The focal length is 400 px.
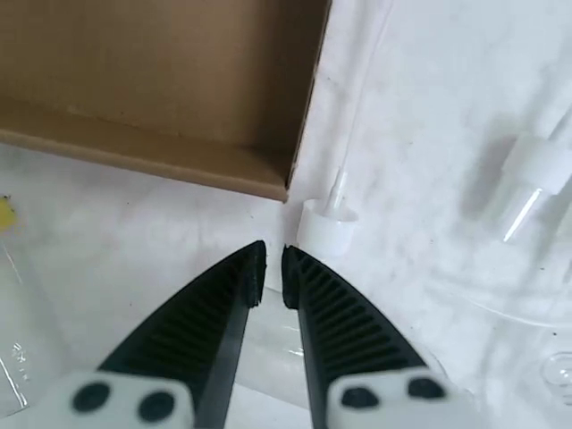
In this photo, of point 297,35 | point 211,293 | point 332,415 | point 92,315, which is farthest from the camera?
point 92,315

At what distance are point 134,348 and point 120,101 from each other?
4.44 inches

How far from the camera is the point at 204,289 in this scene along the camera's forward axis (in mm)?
113

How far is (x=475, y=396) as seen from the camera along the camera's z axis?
0.195 metres

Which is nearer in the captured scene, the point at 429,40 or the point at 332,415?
the point at 332,415

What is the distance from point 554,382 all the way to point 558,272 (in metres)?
0.057

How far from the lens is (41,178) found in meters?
0.182

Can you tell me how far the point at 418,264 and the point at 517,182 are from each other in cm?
5.2

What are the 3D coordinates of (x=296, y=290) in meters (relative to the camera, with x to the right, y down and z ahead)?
(0.001, 0.024, 0.125)

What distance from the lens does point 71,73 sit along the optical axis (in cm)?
16.2

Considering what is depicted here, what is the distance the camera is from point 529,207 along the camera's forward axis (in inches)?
6.22

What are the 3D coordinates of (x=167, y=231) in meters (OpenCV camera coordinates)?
(-0.057, 0.008, 0.184)

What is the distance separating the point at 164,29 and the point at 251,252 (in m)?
0.095

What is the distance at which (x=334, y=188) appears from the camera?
6.78 inches

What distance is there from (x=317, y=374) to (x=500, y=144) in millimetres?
127

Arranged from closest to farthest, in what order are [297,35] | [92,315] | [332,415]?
1. [332,415]
2. [297,35]
3. [92,315]

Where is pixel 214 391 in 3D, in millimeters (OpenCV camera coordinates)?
(-17, 37, 86)

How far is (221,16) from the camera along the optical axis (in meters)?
0.156

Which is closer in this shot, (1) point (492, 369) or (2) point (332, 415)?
(2) point (332, 415)

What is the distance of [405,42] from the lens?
15.7 cm

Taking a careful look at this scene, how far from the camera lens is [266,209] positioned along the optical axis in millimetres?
178

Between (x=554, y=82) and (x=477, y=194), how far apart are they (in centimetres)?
5.1
